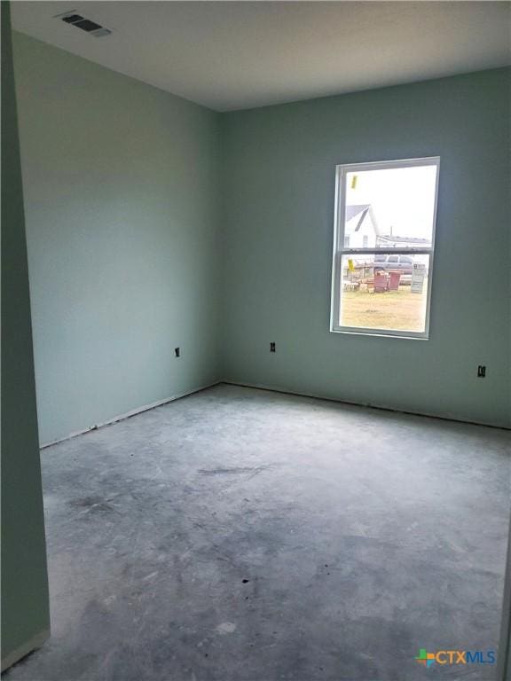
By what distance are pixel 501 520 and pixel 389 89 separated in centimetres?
349

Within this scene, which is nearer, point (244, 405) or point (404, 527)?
point (404, 527)

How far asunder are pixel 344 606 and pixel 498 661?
645 millimetres

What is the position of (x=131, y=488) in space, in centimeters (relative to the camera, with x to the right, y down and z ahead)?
(-75, 89, 296)

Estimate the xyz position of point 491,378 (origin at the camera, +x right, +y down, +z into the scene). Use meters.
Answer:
(1.97, 0.32, 4.11)

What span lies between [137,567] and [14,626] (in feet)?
2.01

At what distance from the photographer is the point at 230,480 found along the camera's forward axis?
10.1 feet

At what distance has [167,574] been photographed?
7.08 ft

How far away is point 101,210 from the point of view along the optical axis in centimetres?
388

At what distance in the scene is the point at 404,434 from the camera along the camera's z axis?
3951mm

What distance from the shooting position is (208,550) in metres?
2.35

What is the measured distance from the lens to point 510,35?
124 inches

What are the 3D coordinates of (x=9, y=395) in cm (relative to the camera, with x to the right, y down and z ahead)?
(-78, 18, 156)

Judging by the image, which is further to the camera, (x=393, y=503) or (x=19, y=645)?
(x=393, y=503)

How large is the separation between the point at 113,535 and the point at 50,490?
0.69 m

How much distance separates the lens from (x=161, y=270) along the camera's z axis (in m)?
4.55

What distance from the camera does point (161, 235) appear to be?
14.7 ft

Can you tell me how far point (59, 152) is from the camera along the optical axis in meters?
3.51

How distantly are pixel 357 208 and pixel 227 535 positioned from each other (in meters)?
3.24

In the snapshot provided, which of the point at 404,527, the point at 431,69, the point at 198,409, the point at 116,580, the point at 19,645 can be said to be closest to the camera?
the point at 19,645

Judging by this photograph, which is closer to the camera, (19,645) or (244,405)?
(19,645)

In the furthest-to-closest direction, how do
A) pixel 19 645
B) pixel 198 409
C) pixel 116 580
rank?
pixel 198 409, pixel 116 580, pixel 19 645

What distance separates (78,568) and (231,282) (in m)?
3.56
